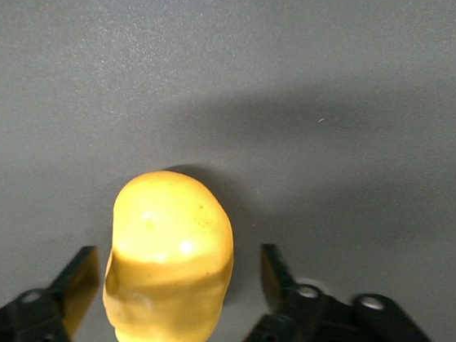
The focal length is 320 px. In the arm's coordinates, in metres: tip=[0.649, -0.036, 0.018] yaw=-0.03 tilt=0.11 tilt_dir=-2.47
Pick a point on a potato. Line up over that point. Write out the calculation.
Potato: at (170, 256)
Spot straight below the gripper: (180, 269)
Gap right in the image ≈ 0.001 m
Gap up in the image ≈ 0.025 m
Image right, in the arm's axes = (cos(yaw), sin(yaw)) = (cos(-0.03), sin(-0.03)) = (1.000, -0.030)
Image up, in the arm's axes = (-sin(yaw), cos(yaw)) = (0.030, 1.000)
Move = gap right · image right + gap up · image up = 0.001 · (1.000, -0.030) + 0.025 · (0.030, 1.000) = (0.002, 0.025) m
Target = tip + move = (0.649, -0.036) + (0.002, 0.025) = (0.651, -0.011) m
Length of the move = √(0.002² + 0.025²) = 0.025 m
Already lined up (within 0.02 m)? 0.025 ≥ 0.02, so no
